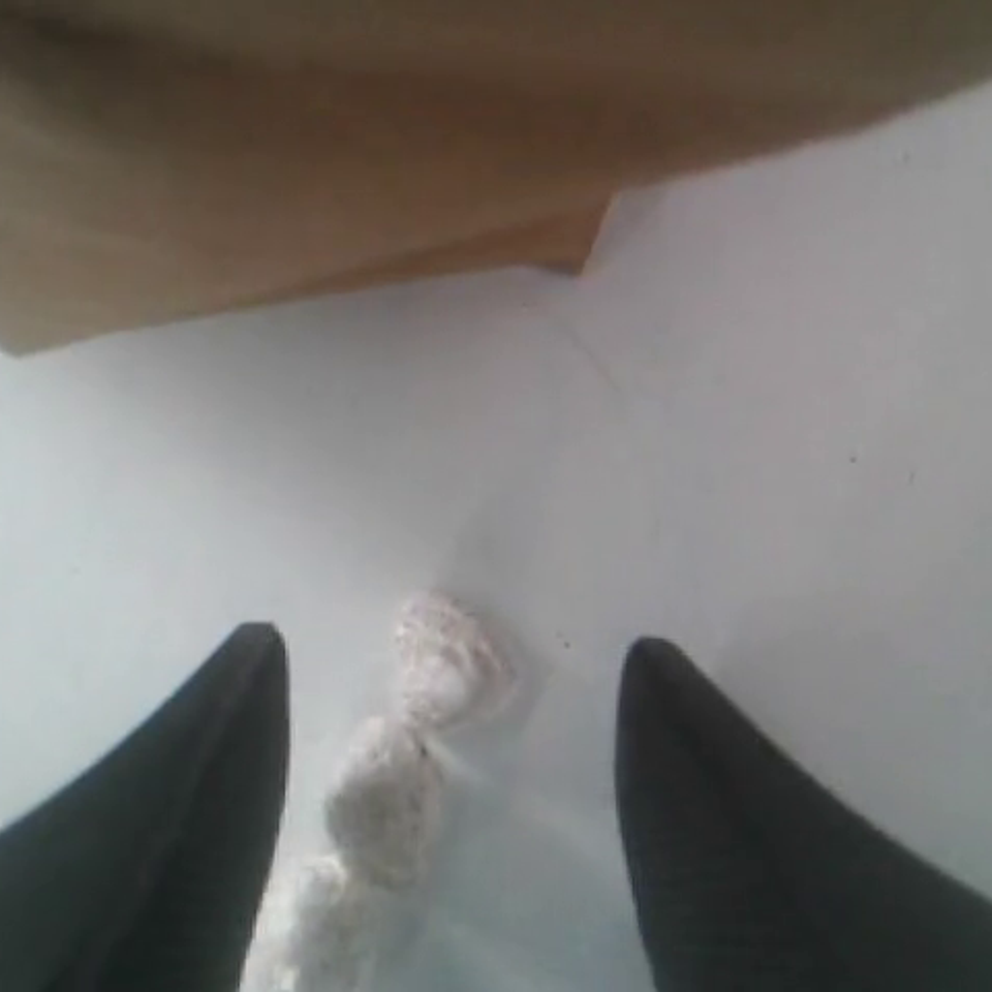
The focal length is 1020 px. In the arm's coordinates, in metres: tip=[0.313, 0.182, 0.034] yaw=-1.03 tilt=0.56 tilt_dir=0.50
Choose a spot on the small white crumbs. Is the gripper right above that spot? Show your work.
Small white crumbs: pixel (391, 778)
Where the gripper would land: (450, 714)
Error right in the image ≈ -0.008 m
Error up in the image ≈ -0.008 m
Image right, in the arm's axes = (cos(yaw), sin(yaw)) = (cos(-1.03), sin(-1.03)) = (0.515, -0.857)
Image up, in the arm's axes = (-sin(yaw), cos(yaw)) = (0.857, 0.515)
Move = error right · image right + error up · image up = -0.008 · (0.515, -0.857) + (-0.008) · (0.857, 0.515) = (-0.011, 0.003) m
Target = tip + move = (0.313, 0.182) + (-0.011, 0.003) = (0.302, 0.185) m
Length of the move = √((-0.011)² + 0.003²) = 0.011 m
Lined up (within 0.02 m)? 0.011 < 0.02, so yes
